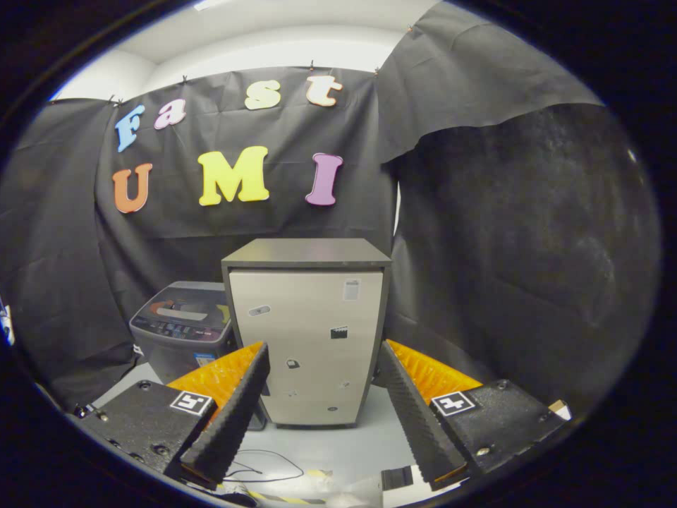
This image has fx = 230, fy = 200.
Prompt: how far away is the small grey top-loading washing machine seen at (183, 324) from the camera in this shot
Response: 54.4 centimeters

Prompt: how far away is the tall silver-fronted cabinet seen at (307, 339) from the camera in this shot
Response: 50.9 centimeters

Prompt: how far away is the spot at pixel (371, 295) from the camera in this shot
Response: 49.4 centimeters

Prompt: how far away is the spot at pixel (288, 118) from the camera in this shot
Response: 93.2 centimeters

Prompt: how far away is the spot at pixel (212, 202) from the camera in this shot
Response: 96.8 centimeters

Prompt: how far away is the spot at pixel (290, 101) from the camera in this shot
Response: 90.7 centimeters

